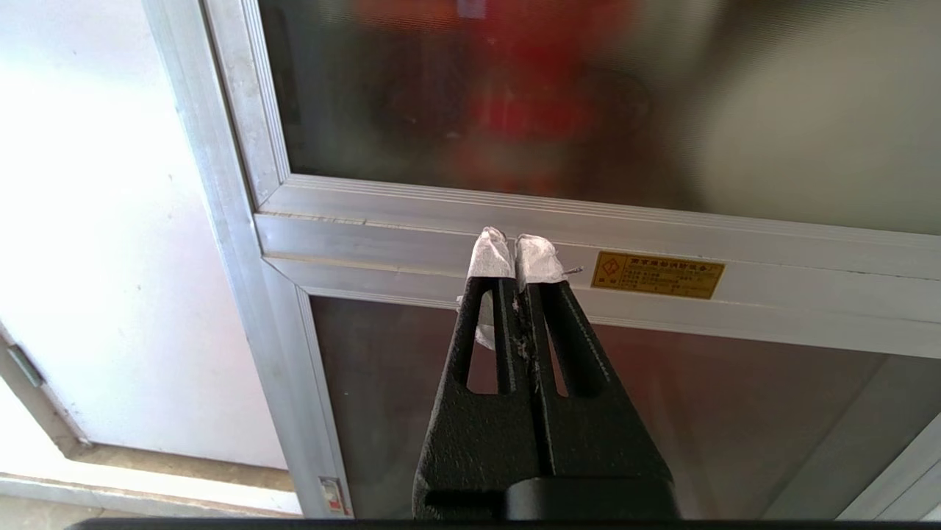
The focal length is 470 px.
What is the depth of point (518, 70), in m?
0.294
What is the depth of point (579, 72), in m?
0.292
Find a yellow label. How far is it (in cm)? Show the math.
Location: (659, 274)
Edges: (595, 268), (718, 281)
Span in the image = √((718 - 595)² + (281 - 268)²) = 124 px
Real span ≈ 9.2 cm
Depth = focal length × real span / span in the image = 470 × 9.2 / 124 = 34.9 cm
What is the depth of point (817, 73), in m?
0.283
